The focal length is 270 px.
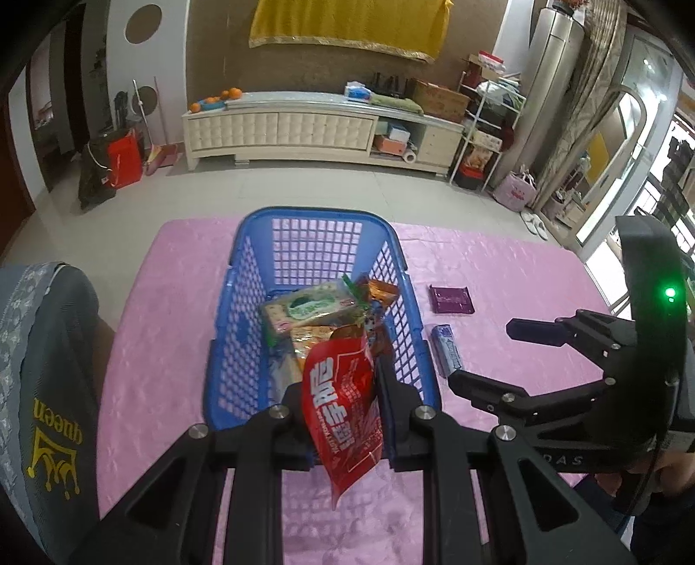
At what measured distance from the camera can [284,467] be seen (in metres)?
0.064

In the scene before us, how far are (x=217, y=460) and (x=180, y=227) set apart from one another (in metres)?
0.468

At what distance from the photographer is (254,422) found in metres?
0.070

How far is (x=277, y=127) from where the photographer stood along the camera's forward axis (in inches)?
46.19

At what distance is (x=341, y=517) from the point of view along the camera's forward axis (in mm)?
199

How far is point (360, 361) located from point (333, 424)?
0.026 m

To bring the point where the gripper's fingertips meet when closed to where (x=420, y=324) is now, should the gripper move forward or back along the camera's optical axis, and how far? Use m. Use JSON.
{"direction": "forward", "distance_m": 0.090}

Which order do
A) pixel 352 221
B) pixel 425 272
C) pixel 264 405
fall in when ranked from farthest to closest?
pixel 425 272 > pixel 352 221 > pixel 264 405

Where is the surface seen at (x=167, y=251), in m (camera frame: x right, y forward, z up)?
(-0.307, 0.362, 0.066)

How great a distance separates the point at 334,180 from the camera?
1.326m

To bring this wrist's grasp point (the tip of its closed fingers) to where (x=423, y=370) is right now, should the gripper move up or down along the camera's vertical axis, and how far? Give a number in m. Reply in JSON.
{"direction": "down", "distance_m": 0.026}

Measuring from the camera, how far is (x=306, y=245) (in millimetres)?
318

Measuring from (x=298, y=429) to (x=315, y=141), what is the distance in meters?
1.501

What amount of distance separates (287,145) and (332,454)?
1509 millimetres

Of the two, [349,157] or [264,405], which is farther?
[349,157]

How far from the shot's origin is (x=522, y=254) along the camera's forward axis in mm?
537

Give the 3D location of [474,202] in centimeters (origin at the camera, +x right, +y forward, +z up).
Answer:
(77.1, 149.5, 56.5)

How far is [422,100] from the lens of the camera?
1210mm

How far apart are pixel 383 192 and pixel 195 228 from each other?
3.641 ft

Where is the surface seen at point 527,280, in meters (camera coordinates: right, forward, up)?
(0.375, 0.480, 0.023)

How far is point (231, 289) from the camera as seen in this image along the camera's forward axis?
0.212 metres

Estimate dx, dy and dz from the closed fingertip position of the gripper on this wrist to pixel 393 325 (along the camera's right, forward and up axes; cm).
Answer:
(4.1, 12.5, 0.2)

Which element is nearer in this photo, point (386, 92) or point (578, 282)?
point (578, 282)

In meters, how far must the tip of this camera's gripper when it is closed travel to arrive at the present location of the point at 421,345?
0.096

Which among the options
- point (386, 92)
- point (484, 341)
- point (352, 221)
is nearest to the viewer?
point (352, 221)

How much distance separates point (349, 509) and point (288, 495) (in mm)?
64

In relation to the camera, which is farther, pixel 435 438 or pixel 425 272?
pixel 425 272
